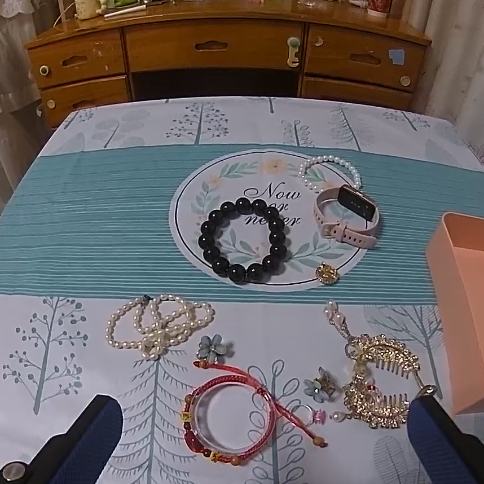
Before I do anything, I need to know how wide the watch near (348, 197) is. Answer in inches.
2.6 inches
